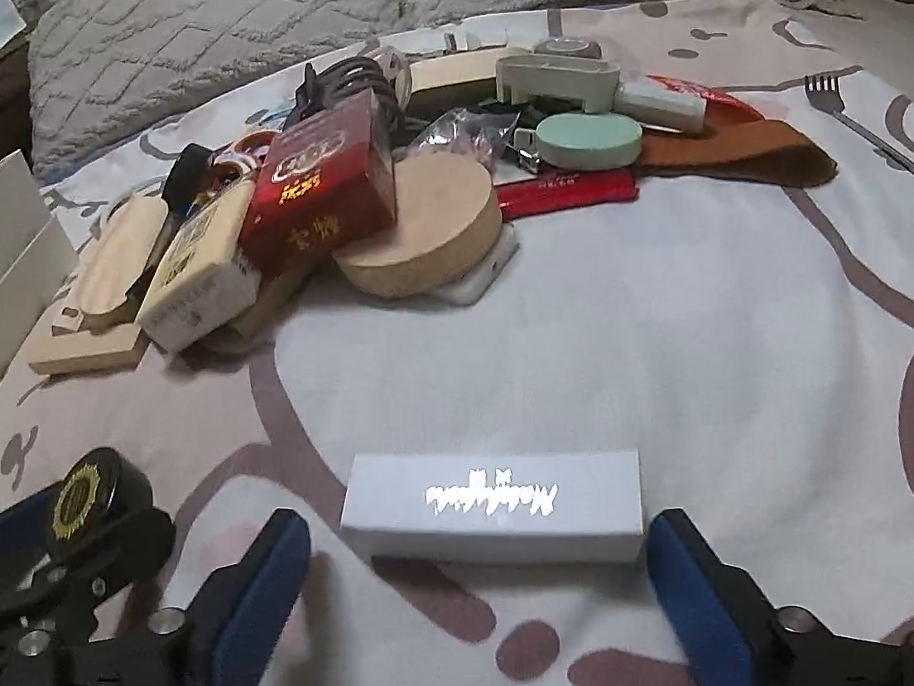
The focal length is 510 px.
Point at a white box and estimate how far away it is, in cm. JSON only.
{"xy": [483, 507], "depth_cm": 10.3}
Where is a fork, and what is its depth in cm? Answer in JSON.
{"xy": [823, 89], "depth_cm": 22.8}
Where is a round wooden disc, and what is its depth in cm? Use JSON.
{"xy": [450, 219], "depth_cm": 17.1}
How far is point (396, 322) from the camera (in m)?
0.173
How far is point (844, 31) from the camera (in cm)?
39.1
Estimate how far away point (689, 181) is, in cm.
20.1
